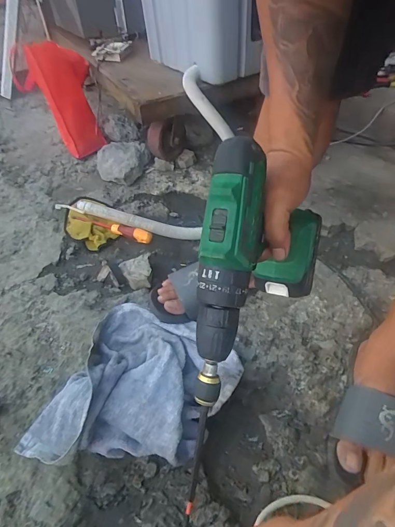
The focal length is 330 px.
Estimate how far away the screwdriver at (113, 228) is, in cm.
87.5
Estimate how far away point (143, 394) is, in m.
0.48
